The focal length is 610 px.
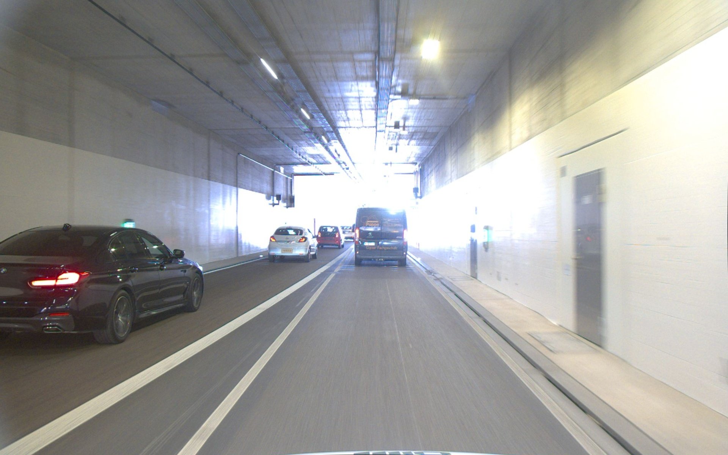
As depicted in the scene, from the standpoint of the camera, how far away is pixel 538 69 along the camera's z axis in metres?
10.9

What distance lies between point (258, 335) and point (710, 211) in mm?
5952

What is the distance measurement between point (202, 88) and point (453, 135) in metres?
9.91

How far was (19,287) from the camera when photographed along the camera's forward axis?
6.38 meters

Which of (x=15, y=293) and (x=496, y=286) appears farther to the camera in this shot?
(x=496, y=286)

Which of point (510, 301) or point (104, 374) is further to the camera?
point (510, 301)

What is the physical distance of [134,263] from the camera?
8526mm

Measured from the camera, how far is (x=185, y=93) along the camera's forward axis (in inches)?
664

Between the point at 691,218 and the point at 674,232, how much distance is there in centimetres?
32

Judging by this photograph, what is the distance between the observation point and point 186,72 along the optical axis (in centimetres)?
1429

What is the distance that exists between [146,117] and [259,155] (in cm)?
1445

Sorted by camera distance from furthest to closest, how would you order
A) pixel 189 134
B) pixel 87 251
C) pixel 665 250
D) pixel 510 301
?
1. pixel 189 134
2. pixel 510 301
3. pixel 87 251
4. pixel 665 250

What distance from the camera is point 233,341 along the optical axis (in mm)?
8342

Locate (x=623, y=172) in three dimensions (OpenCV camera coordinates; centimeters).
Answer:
(299, -58, 722)

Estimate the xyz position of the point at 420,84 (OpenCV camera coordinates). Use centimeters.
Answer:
(134, -351, 1620)

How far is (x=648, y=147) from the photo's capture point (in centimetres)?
652

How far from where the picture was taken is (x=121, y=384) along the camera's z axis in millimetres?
6154

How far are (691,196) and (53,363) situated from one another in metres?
6.87

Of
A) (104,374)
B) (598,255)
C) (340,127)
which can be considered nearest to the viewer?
(104,374)

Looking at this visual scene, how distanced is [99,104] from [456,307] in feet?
31.7

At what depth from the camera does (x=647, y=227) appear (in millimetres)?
6624

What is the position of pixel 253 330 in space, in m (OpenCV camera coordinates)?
(-1.76, 1.53, 9.25)

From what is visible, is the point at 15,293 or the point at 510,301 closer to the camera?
the point at 15,293
